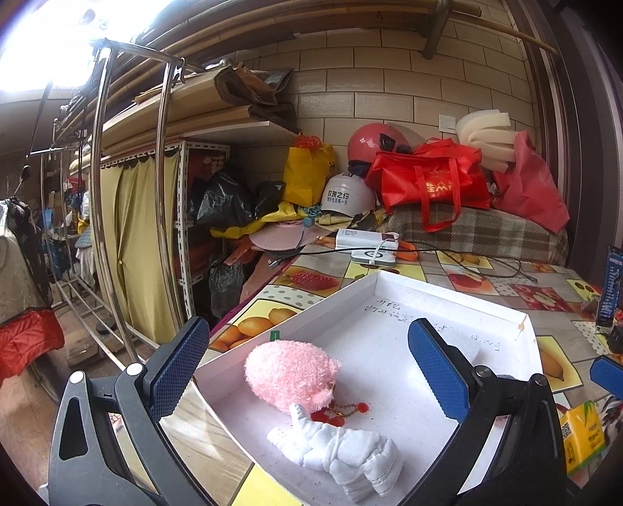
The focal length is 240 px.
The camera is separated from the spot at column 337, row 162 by 105 cm.
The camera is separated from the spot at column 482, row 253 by 64 cm.
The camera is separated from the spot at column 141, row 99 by 62 cm.
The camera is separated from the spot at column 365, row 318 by 30 cm.
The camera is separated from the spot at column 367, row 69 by 87 cm.
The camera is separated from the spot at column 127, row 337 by 55 cm.
